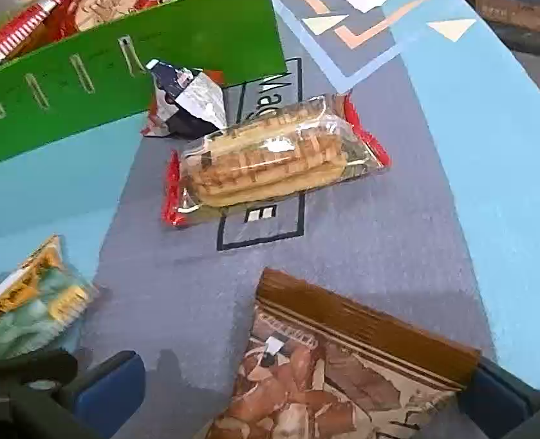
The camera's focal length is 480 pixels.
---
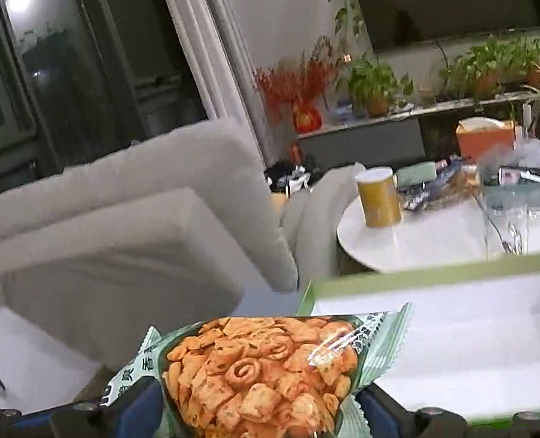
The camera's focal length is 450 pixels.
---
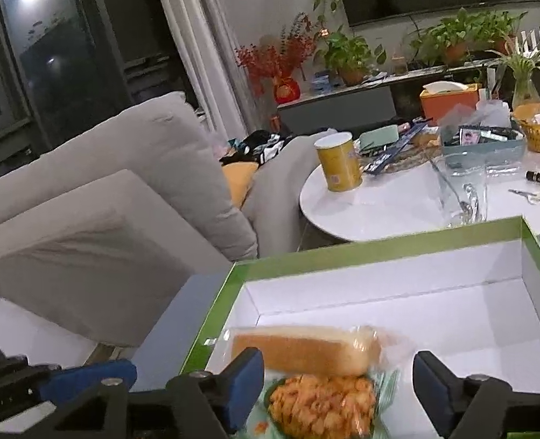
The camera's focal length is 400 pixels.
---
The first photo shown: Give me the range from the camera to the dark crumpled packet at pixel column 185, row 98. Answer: 243 mm
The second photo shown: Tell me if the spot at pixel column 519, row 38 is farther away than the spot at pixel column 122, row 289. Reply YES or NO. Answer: YES
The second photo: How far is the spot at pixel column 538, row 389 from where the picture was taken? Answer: 304 mm
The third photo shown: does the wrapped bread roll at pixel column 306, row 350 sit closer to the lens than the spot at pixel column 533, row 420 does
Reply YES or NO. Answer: NO
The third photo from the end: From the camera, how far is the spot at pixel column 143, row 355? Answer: 177 mm
